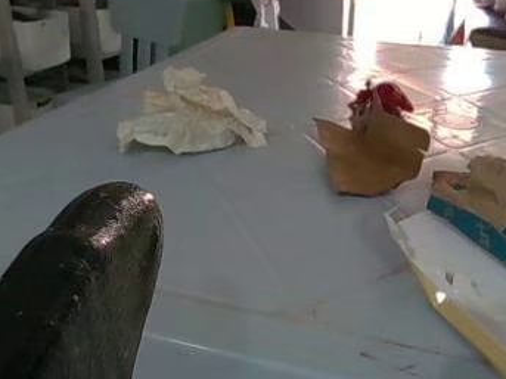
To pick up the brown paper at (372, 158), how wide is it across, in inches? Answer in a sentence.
The true width of the brown paper at (372, 158) is 3.2 in.

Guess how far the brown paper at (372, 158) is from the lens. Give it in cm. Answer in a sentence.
The range from the camera to the brown paper at (372, 158) is 47.6 cm.

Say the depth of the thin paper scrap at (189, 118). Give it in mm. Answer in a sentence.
The range from the camera to the thin paper scrap at (189, 118) is 515 mm.

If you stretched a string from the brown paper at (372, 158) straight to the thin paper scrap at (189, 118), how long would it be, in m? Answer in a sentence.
The estimated distance from the thin paper scrap at (189, 118) to the brown paper at (372, 158) is 0.162 m.

